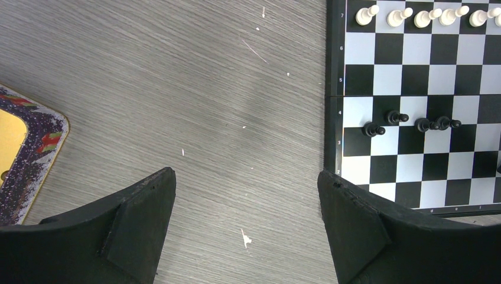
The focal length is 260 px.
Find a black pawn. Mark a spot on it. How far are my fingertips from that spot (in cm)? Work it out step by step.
Where the fingertips would meet: pixel (246, 174), depth ≈ 14.9 cm
Black pawn: pixel (373, 130), depth ≈ 26.7 cm
Forward = object depth − fingertip depth = 26.7 − 14.9 = 11.8 cm
Right of the fingertips ≈ 13.2 cm
Down from the fingertips ≈ -3.2 cm
Total distance = √(forward² + right² + down²) = √(11.8² + 13.2² + (-3.2)²) = 18.0 cm
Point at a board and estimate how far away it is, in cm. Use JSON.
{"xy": [422, 72], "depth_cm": 26.9}
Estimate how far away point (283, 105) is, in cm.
27.4
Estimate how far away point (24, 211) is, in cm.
25.0
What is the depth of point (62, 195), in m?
0.26
